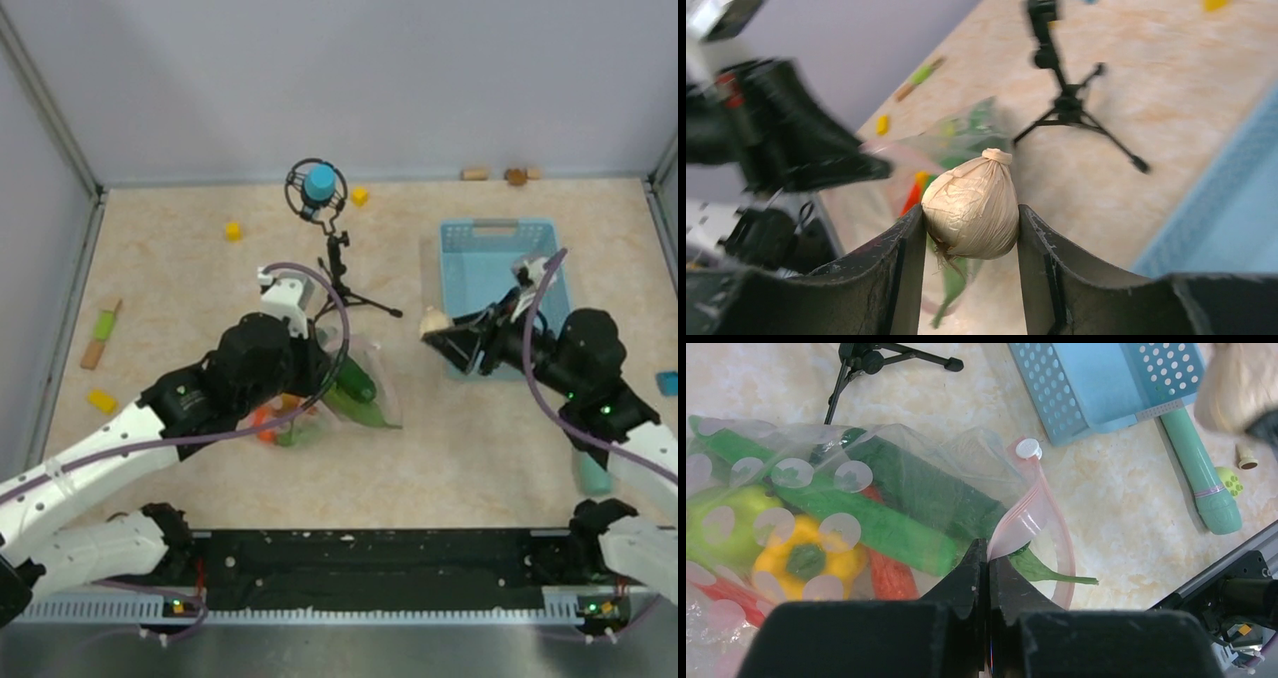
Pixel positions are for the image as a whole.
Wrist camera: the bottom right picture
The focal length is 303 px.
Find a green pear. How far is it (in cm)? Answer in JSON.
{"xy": [717, 531], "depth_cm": 19.6}
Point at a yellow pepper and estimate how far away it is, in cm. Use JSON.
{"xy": [808, 556], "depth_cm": 19.5}
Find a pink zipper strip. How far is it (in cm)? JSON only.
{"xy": [1035, 511], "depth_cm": 13.7}
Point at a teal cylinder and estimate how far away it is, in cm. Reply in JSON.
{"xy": [1202, 476], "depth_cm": 42.7}
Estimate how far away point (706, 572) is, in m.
0.199
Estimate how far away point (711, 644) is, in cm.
24.9
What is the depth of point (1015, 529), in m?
0.130
